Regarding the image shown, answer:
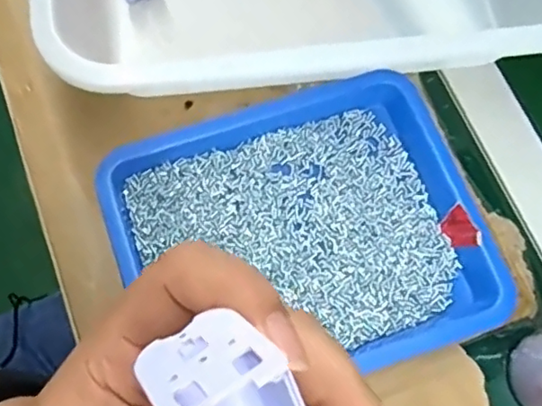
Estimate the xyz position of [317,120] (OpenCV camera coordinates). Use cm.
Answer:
(3.1, -5.6, 40.8)

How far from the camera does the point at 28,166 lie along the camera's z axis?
1.258ft

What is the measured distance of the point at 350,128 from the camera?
0.412m

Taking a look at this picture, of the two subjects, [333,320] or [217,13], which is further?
[217,13]

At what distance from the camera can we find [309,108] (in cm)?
40.3

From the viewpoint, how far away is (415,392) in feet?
1.221

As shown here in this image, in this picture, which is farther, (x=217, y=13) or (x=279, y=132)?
(x=217, y=13)

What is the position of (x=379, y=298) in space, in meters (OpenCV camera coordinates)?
(0.066, 0.059, 0.378)

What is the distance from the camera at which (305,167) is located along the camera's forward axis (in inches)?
15.73

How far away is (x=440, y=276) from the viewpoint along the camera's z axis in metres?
0.392

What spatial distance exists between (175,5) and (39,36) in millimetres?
168

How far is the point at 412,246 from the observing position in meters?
0.393

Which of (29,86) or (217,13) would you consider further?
(217,13)

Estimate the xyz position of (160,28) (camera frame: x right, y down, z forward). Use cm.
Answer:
(-8.5, -13.5, 44.4)

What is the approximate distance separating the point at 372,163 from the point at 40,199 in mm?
225

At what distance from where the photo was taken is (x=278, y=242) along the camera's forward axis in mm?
380

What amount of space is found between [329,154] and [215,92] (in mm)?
89

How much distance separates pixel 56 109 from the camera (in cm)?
38.8

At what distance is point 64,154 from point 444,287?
10.36 inches

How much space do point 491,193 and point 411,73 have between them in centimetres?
9.9

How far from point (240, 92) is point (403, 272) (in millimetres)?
162
